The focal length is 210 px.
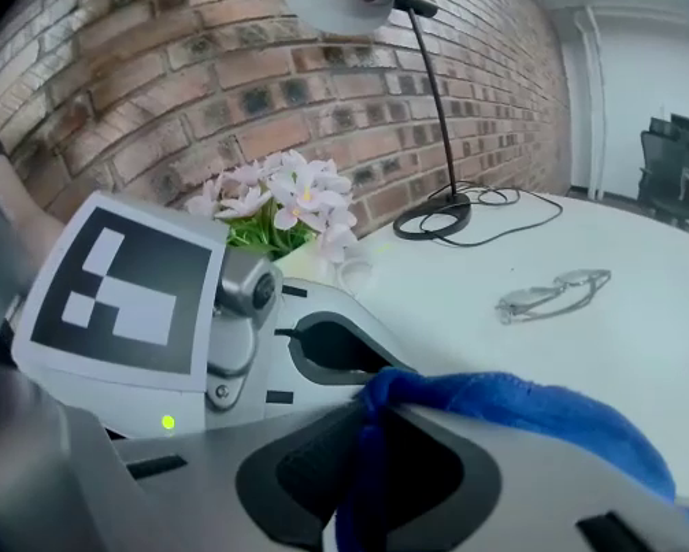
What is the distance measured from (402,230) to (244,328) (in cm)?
33.0

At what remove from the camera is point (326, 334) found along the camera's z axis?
13.0 cm

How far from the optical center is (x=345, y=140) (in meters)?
0.350

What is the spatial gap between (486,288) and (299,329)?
0.642 feet

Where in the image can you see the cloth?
(543, 419)

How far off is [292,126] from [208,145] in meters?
0.131

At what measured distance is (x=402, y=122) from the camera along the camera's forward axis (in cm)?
38.9

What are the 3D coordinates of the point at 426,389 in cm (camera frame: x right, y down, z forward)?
(4.2, 5.9, 9.2)

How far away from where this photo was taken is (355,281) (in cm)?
28.5

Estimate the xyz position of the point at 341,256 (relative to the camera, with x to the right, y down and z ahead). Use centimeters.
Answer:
(-0.4, -2.4, 25.7)

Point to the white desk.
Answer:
(625, 315)

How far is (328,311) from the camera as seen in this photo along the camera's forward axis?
0.422 feet

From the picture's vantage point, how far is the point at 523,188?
0.820 metres

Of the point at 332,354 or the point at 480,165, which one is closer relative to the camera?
the point at 332,354

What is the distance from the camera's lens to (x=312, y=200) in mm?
206

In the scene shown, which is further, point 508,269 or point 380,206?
point 380,206

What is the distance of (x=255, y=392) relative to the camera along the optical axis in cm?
8.4

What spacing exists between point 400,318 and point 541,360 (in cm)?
13.5
